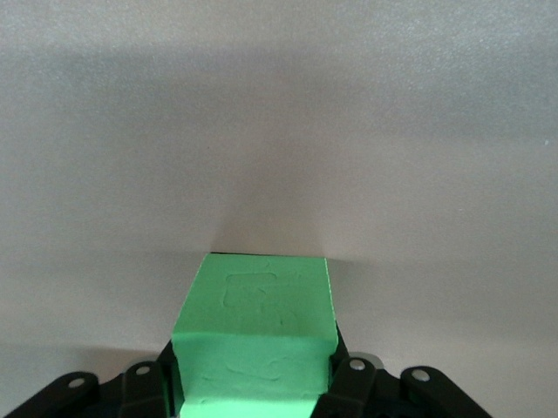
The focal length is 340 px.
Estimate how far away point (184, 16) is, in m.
0.13
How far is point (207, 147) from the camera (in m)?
0.15
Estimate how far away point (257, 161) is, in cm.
15.2
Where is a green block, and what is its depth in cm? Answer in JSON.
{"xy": [255, 334], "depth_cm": 11.8}
